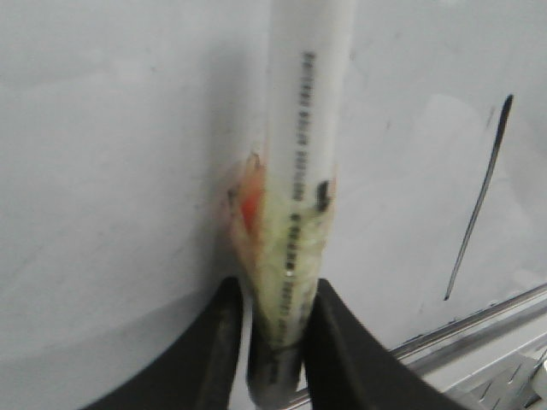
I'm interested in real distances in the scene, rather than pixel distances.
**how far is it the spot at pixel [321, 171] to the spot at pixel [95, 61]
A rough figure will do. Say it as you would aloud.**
five centimetres

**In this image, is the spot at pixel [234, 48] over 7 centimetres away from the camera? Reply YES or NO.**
YES

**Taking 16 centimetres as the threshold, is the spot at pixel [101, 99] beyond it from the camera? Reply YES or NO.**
NO

